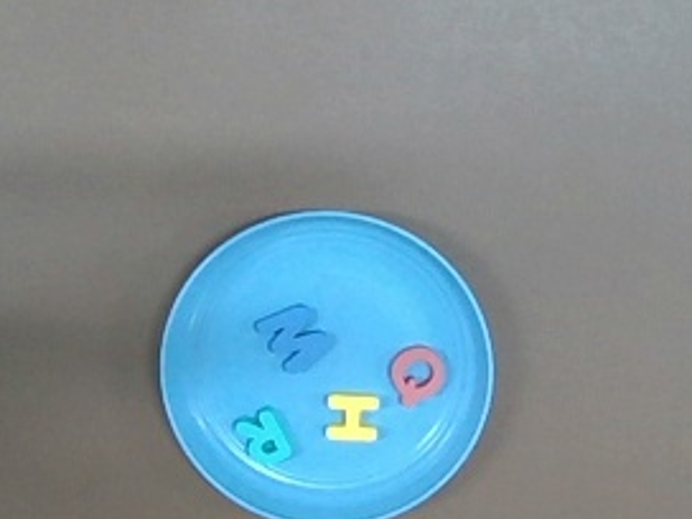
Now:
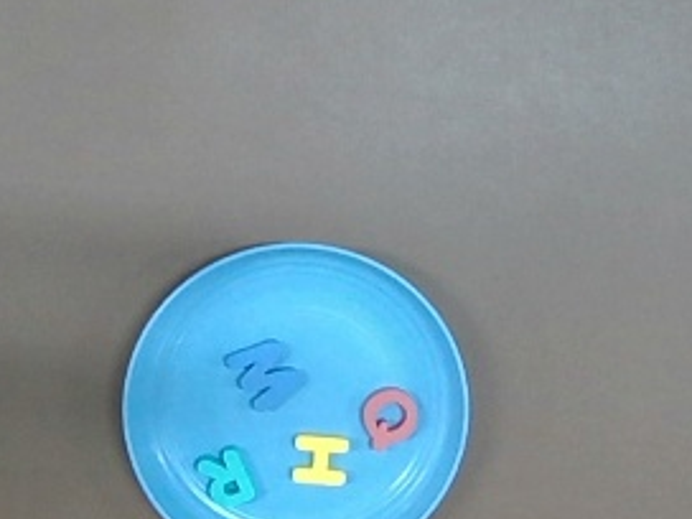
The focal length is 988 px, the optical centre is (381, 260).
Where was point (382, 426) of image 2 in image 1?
[411, 383]
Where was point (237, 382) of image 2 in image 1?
[269, 346]
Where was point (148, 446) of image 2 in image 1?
[187, 409]
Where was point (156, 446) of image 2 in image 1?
[194, 409]
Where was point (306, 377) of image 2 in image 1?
[335, 339]
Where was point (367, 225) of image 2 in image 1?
[386, 188]
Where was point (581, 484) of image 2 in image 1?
[609, 432]
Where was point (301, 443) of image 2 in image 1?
[333, 403]
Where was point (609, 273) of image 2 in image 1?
[629, 225]
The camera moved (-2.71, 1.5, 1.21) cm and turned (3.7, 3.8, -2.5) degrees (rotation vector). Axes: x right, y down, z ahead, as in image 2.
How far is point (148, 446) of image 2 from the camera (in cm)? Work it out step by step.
In image 1: (187, 409)
Lens distortion: small
Corrected for the turn = (187, 409) rotated by (-3.7, -3.8, 2.5) degrees = (107, 468)
Shift in x = 107 - 148 = -41 px
Pixels from centre = 107 - 381 = -274 px
Depth = (focal length * move right - pixels from centre * move ahead) / shift = (988 * (-2.71) - (-274) * 1.21) / (-41) = (-2677.48 - (-331.54)) / (-41) = -2345.94 / (-41) = 57.2 cm
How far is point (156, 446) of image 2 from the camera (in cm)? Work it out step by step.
In image 1: (194, 409)
Lens distortion: small
Corrected for the turn = (194, 409) rotated by (-3.7, -3.8, 2.5) degrees = (115, 468)
Shift in x = 115 - 156 = -41 px
Pixels from centre = 115 - 381 = -266 px
Depth = (focal length * move right - pixels from centre * move ahead) / shift = (988 * (-2.71) - (-266) * 1.21) / (-41) = (-2677.48 - (-321.86)) / (-41) = -2355.62 / (-41) = 57.5 cm
